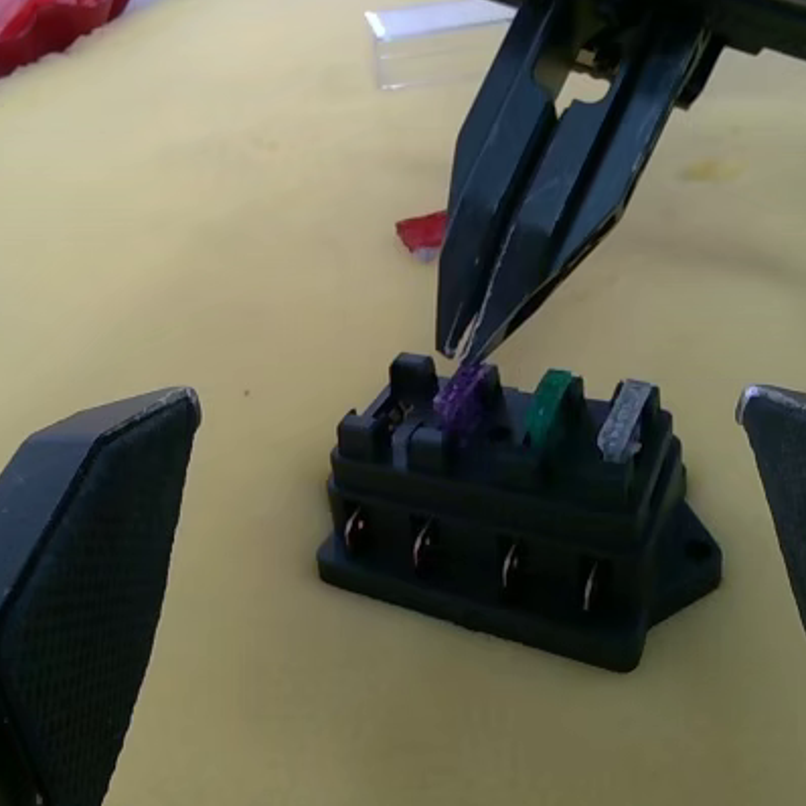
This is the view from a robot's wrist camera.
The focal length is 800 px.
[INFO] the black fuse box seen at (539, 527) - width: 0.05 m
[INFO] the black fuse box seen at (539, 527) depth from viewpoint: 0.14 m
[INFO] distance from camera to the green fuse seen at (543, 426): 0.14 m
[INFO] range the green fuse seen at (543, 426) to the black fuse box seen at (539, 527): 0.02 m
